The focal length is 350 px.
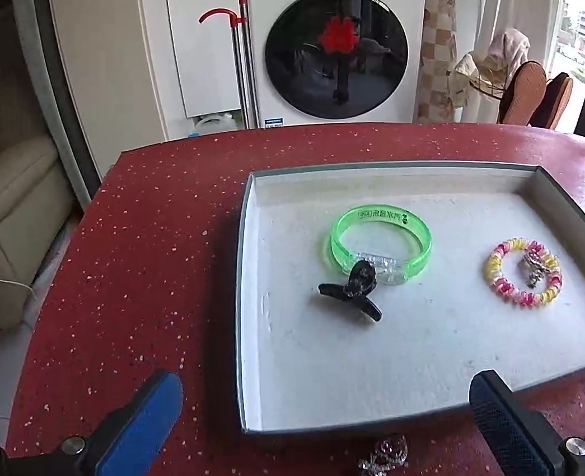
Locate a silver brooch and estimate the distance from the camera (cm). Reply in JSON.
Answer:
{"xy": [383, 458], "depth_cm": 14.0}

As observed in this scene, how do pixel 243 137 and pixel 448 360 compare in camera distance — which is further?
pixel 243 137

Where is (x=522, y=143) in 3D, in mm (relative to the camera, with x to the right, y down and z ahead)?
(319, -144, 398)

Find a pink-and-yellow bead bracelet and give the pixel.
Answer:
(521, 272)

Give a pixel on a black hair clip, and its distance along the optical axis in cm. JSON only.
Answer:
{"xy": [352, 294], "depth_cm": 20.6}

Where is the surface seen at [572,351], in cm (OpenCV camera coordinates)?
(19.0, 7.3, 16.9)

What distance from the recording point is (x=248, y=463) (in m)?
0.151

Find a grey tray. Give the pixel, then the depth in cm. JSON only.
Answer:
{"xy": [240, 294], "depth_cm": 19.2}

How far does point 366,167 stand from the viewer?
290mm

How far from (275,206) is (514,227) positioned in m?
0.217

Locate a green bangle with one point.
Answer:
(380, 244)

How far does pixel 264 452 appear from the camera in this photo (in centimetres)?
15.5

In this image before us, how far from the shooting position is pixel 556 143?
1.325ft

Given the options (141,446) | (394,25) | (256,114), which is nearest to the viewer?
(141,446)

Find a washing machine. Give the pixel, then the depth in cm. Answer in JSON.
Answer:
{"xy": [333, 41], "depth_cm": 103.3}

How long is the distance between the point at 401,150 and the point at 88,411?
0.393 metres

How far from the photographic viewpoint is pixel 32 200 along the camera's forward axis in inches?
31.15

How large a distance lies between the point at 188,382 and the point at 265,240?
0.415 feet

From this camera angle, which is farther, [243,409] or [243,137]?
[243,137]

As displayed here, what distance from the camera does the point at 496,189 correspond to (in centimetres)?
30.2

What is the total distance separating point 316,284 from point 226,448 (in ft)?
0.403

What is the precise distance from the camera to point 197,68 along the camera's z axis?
1089mm

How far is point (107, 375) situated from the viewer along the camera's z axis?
0.196m
